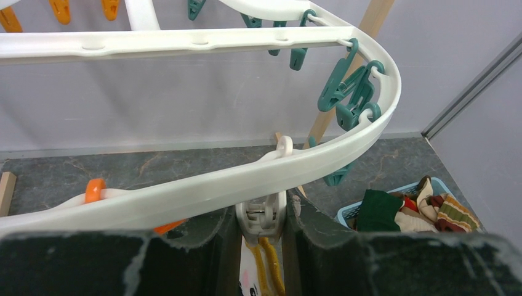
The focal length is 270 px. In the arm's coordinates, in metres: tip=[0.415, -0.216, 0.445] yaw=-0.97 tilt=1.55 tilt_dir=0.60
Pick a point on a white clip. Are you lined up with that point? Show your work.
White clip: at (261, 217)
Where the gripper would land if lowered straight down: (261, 182)
Error right in the image ~ -0.002 m
Error up in the image ~ -0.028 m
Image right, in the arm's axes = (cos(yaw), sin(yaw)) = (cos(-0.97), sin(-0.97)) = (0.565, -0.825)
Image up, in the arm's axes = (-sin(yaw), cos(yaw)) = (0.825, 0.565)
Move = error right * image right + error up * image up = -0.002 * (0.565, -0.825) + (-0.028) * (0.825, 0.565) = (-0.024, -0.014) m
Target = tip + move = (0.415, -0.216) + (-0.024, -0.014) = (0.391, -0.230) m
Length of the move = sqrt((-0.024)**2 + (-0.014)**2) = 0.028 m
Lined up (within 0.02 m)? 0.028 >= 0.02, so no
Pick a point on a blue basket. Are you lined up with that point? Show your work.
Blue basket: at (348, 212)
Where the gripper would land if lowered straight down: (261, 182)
Error right in the image ~ 0.236 m
Error up in the image ~ 0.158 m (measured in the arm's xy plane; from this camera angle, the point appears below the landing spot)
Image right, in the arm's axes = (cos(yaw), sin(yaw)) = (cos(-0.97), sin(-0.97)) = (0.565, -0.825)
Image up, in the arm's axes = (-sin(yaw), cos(yaw)) = (0.825, 0.565)
Move = error right * image right + error up * image up = 0.236 * (0.565, -0.825) + 0.158 * (0.825, 0.565) = (0.264, -0.105) m
Target = tip + move = (0.415, -0.216) + (0.264, -0.105) = (0.679, -0.321) m
Length of the move = sqrt(0.264**2 + (-0.105)**2) = 0.284 m
Lined up (within 0.02 m)? 0.284 >= 0.02, so no
